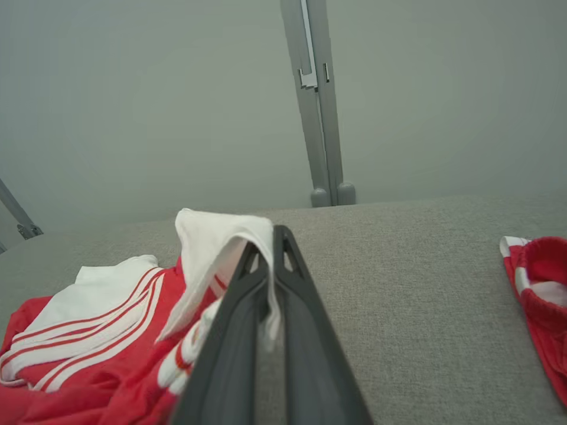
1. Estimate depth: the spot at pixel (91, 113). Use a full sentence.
As far as I can tell, the spot at pixel (91, 113) is 58.6 cm from the camera.
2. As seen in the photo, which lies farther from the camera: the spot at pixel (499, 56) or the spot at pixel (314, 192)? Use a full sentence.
When the spot at pixel (499, 56) and the spot at pixel (314, 192) are compared by camera distance, the farther is the spot at pixel (314, 192).
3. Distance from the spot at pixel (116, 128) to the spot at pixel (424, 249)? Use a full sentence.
The distance from the spot at pixel (424, 249) to the spot at pixel (116, 128) is 62.8 cm.
